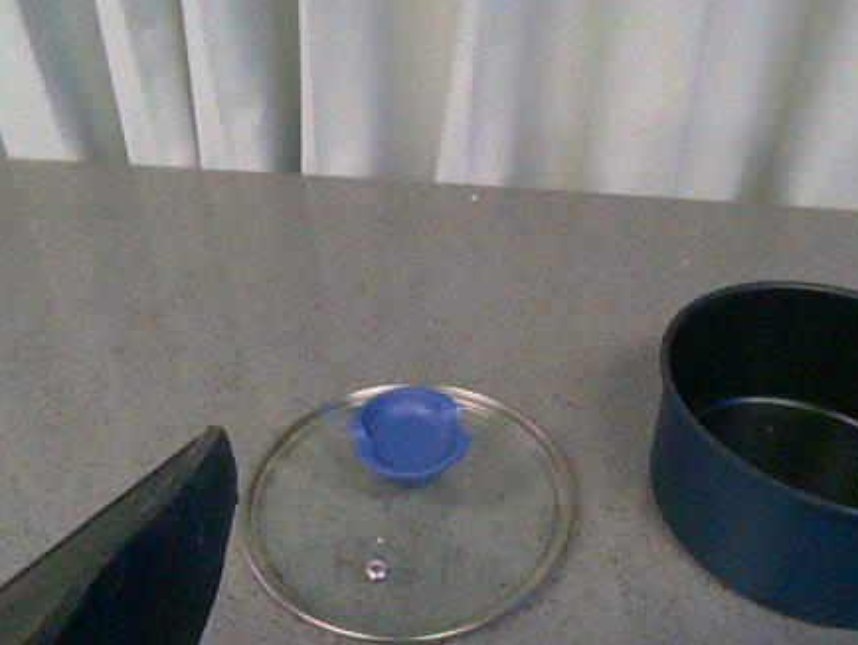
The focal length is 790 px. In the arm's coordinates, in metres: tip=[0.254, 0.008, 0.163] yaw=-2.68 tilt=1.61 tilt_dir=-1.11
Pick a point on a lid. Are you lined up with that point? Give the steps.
Lid: pixel (368, 554)
Where the gripper would land, going straight down: below the picture
Error right in the picture ~ -0.050 m
Error up in the picture ~ 0.198 m
Picture right, in the arm's axes = (cos(yaw), sin(yaw)) = (cos(-2.68), sin(-2.68)) = (-0.895, -0.445)
Picture up, in the arm's axes = (-sin(yaw), cos(yaw)) = (0.445, -0.895)
Move = error right * picture right + error up * picture up = -0.050 * (-0.895, -0.445) + 0.198 * (0.445, -0.895) = (0.133, -0.155) m
Goal = tip + move = (0.254, 0.008) + (0.133, -0.155) = (0.387, -0.147) m
Distance to move = sqrt(0.133**2 + (-0.155)**2) = 0.204 m
Lined up (within 0.02 m)? 0.204 >= 0.02, so no
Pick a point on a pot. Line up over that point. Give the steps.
Pot: pixel (785, 376)
Where the gripper would land, going straight down: below the picture
Error right in the picture ~ 0.184 m
Error up in the picture ~ 0.309 m
Picture right, in the arm's axes = (cos(yaw), sin(yaw)) = (cos(-2.68), sin(-2.68)) = (-0.895, -0.445)
Picture up, in the arm's axes = (-sin(yaw), cos(yaw)) = (0.445, -0.895)
Move = error right * picture right + error up * picture up = 0.184 * (-0.895, -0.445) + 0.309 * (0.445, -0.895) = (-0.027, -0.358) m
Goal = tip + move = (0.254, 0.008) + (-0.027, -0.358) = (0.227, -0.350) m
Distance to move = sqrt((-0.027)**2 + (-0.358)**2) = 0.359 m
Lined up before the move (within 0.02 m)? 0.359 >= 0.02, so no
